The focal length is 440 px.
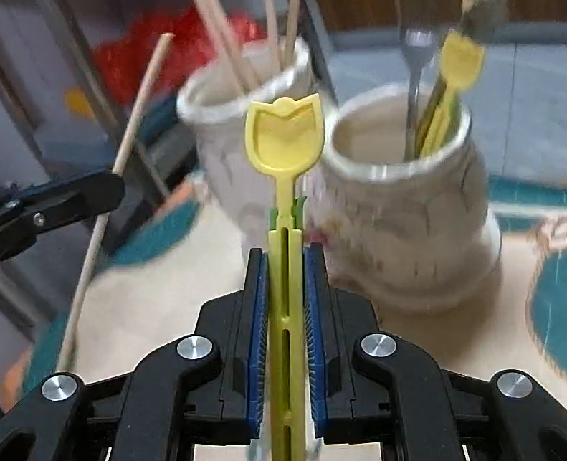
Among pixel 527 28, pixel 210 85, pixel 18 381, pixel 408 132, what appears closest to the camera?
pixel 408 132

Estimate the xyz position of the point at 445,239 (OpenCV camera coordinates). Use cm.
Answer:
(8.2, 0.6, 21.4)

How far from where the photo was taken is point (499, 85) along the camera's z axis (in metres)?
1.227

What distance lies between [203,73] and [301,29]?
72.1 centimetres

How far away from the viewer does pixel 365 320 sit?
3.80 inches

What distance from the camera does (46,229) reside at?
163 mm

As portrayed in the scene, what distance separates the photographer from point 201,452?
245 mm

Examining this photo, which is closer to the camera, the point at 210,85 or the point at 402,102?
the point at 402,102

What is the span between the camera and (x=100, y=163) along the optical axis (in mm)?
640

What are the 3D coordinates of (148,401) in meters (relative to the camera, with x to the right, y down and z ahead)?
(-0.023, 0.030, 0.069)

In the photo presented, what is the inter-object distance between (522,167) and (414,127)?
0.926 meters

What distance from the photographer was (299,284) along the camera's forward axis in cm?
12.1

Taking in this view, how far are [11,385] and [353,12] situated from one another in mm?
1666

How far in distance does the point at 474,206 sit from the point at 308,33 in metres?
0.826

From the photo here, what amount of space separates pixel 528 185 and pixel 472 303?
111 millimetres

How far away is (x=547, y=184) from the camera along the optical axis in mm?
294

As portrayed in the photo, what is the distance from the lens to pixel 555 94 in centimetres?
110.0

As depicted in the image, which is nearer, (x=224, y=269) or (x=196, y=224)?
(x=224, y=269)

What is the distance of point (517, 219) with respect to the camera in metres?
0.281

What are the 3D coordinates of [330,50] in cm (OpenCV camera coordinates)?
(19.6, -74.4, 172.5)

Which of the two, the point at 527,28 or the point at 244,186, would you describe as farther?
the point at 527,28

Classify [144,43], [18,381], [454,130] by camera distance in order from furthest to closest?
[144,43] → [18,381] → [454,130]

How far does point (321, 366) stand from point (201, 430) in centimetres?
2.6
